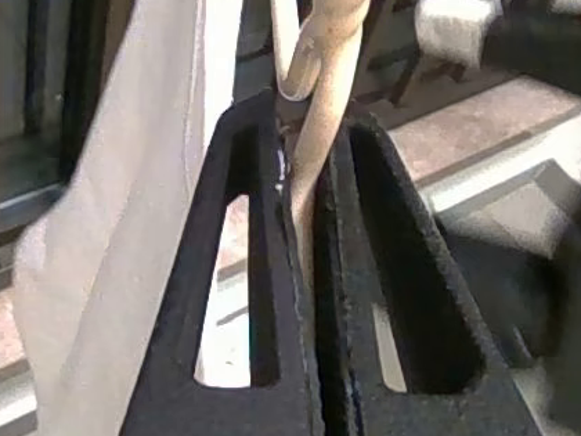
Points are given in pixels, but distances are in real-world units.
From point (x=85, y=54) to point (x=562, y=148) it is 0.963 metres.
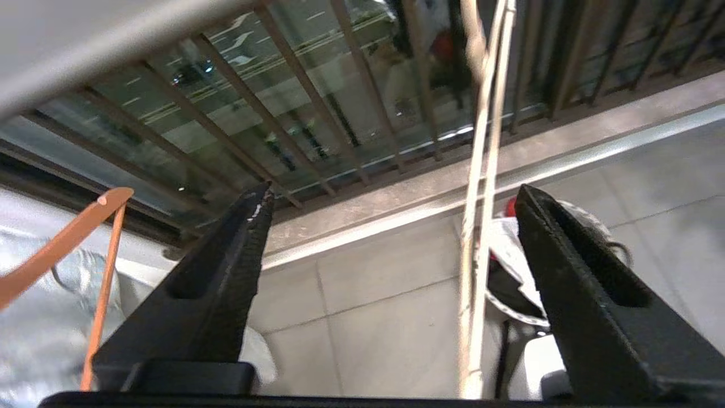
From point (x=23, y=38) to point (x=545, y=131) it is 1.290 metres.
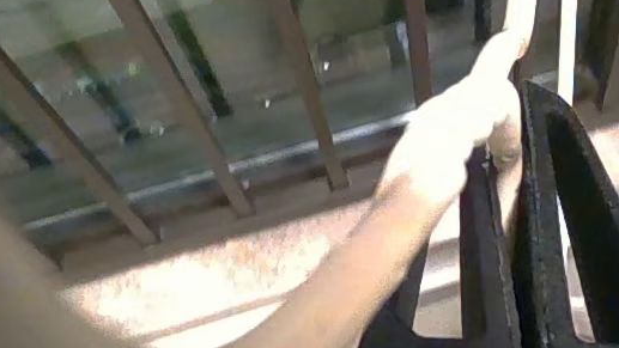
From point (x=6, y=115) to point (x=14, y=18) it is 0.153 metres.
